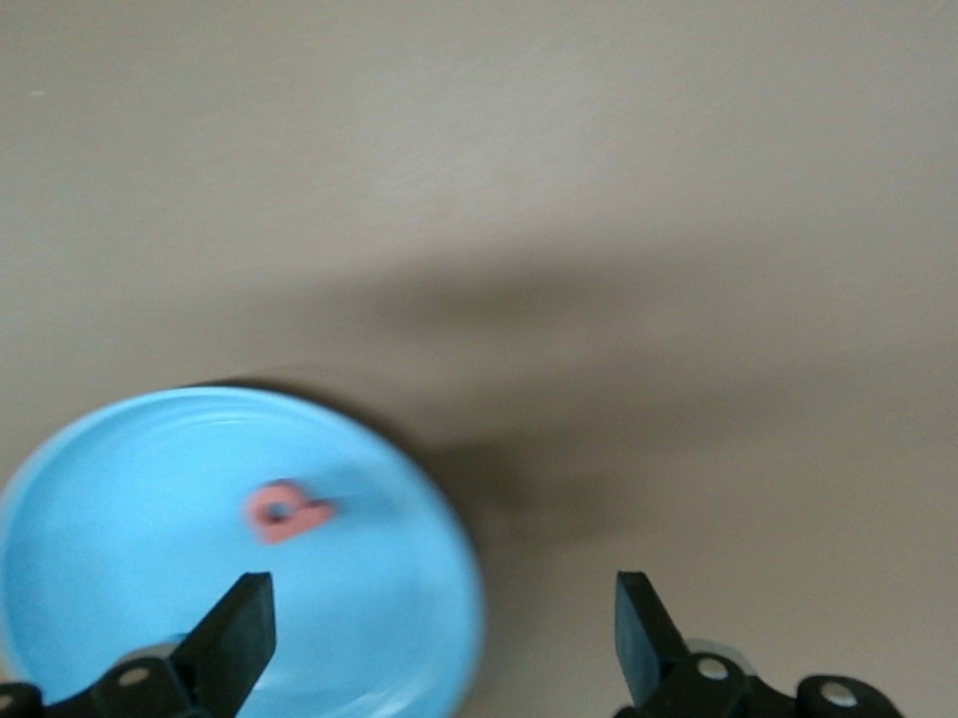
(1) Which way should the end effector shift to line up with the round mid-blue plate at (136, 495), left or right?
Solution: left
(2) Need depth of the round mid-blue plate at (136, 495) from the camera.
Solution: ~0.244 m
